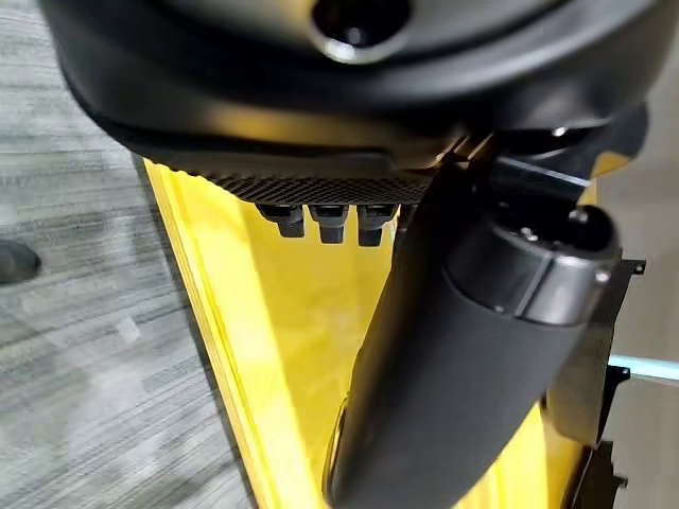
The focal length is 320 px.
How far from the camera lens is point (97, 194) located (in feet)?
1.61

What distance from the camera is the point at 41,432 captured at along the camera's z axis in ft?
1.53

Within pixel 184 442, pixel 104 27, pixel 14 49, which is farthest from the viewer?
pixel 184 442

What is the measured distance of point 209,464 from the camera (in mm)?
637

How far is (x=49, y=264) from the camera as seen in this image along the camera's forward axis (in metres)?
0.46

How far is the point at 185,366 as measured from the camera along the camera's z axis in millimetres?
591

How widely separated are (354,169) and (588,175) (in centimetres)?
3.9

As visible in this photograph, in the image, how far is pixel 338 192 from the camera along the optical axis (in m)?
0.09

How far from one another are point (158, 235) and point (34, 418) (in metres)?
0.32

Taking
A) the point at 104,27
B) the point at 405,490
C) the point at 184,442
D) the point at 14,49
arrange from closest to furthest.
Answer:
the point at 104,27 < the point at 405,490 < the point at 14,49 < the point at 184,442

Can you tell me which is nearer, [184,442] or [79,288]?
[79,288]

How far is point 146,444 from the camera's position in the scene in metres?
0.56

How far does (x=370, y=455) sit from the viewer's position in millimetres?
65

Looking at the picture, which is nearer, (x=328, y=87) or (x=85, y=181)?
(x=328, y=87)

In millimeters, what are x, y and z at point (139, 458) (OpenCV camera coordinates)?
(-372, 330, 552)

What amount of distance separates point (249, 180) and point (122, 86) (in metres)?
0.03

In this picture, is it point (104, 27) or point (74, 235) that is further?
point (74, 235)

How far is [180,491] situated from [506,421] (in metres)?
0.76

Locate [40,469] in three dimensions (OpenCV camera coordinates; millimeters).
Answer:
(-468, 300, 466)

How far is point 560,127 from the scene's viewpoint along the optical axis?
0.05 meters

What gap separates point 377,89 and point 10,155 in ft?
2.04

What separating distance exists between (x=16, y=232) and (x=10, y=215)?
0.02 metres

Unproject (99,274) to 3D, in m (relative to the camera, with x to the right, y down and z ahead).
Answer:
(-0.400, 0.010, 0.501)
